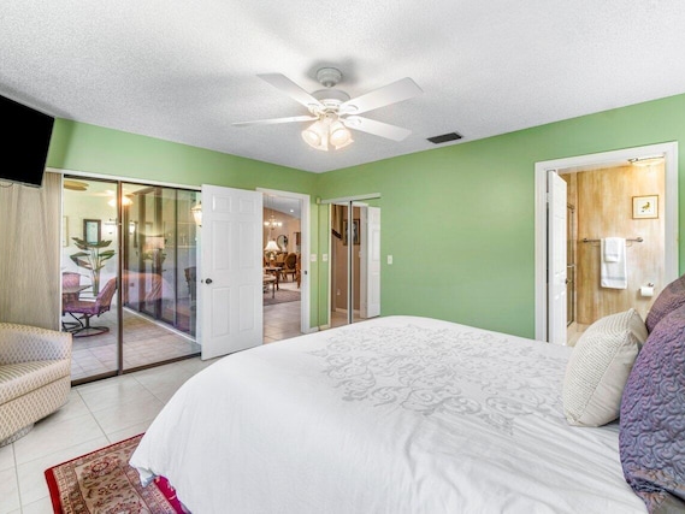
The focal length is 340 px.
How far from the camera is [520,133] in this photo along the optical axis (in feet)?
10.8

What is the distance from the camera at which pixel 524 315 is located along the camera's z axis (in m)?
3.29

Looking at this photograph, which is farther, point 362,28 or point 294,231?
point 294,231

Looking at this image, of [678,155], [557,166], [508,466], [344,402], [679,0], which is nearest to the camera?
[508,466]

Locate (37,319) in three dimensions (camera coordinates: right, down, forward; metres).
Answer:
(-2.68, 0.55, 2.96)

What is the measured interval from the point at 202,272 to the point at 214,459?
2.78m

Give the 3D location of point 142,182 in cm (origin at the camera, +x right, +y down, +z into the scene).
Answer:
(-207, -77, 351)

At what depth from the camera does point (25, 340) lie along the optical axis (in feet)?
8.43

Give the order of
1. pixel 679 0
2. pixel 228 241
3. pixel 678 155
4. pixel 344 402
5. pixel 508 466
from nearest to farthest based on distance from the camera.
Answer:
1. pixel 508 466
2. pixel 344 402
3. pixel 679 0
4. pixel 678 155
5. pixel 228 241

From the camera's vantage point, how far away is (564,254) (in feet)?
11.8

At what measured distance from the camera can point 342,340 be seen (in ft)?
6.84

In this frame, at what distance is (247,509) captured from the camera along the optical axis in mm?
1214

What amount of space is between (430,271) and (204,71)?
295 centimetres

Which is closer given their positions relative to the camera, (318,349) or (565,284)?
(318,349)

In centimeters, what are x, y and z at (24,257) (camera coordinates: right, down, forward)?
(-274, 0, 289)

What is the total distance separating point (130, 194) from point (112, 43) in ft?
6.52

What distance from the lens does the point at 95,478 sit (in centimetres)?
189

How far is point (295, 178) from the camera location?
4932mm

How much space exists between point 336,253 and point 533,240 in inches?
150

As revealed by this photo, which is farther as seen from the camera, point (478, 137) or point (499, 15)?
point (478, 137)

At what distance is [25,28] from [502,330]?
4.12 metres

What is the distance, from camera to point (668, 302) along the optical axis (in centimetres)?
135

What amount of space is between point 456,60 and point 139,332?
408 cm
